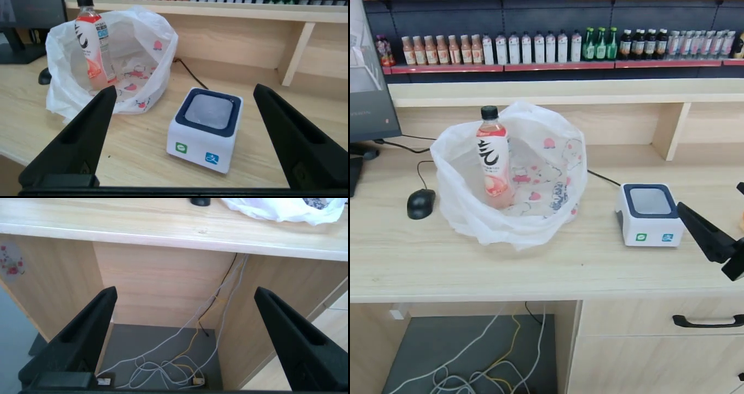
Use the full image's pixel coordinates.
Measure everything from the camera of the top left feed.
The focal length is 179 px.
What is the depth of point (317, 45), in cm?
46.8
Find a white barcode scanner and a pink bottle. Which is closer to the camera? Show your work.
White barcode scanner: at (206, 130), depth ~ 25.6 cm
Pink bottle: at (97, 51), depth ~ 40.6 cm
Depths: 25.6 < 40.6
Answer: white barcode scanner
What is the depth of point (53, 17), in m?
0.590
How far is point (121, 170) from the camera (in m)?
0.278
